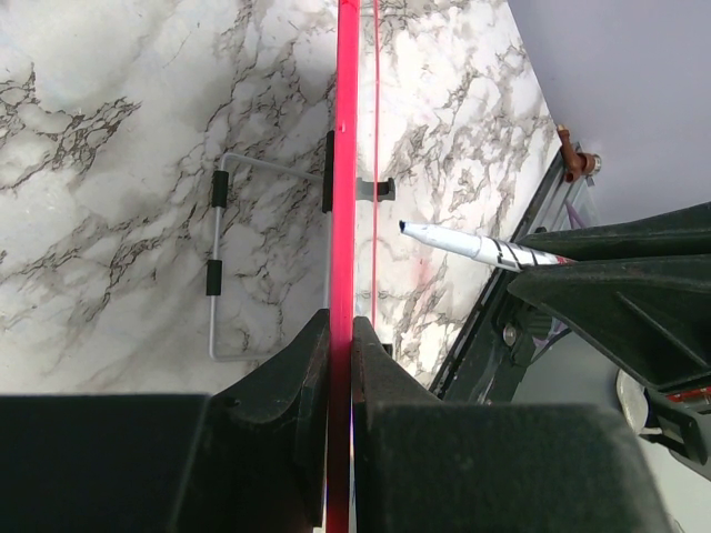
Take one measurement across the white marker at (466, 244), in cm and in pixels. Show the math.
True size ≈ 5.4 cm
Edges: (400, 226), (541, 265)
Size in pixels = sqrt((541 - 400)^2 + (265 - 226)^2) = 146 px
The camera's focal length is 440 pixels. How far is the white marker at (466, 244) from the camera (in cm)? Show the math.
Distance from the camera = focal length * true size / size in pixels = 440 * 5.4 / 146 = 16.3 cm
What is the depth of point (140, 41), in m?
0.287
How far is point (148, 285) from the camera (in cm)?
28.7
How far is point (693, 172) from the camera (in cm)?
68.4
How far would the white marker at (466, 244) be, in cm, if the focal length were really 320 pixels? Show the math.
Distance from the camera = focal length * true size / size in pixels = 320 * 5.4 / 146 = 11.8 cm
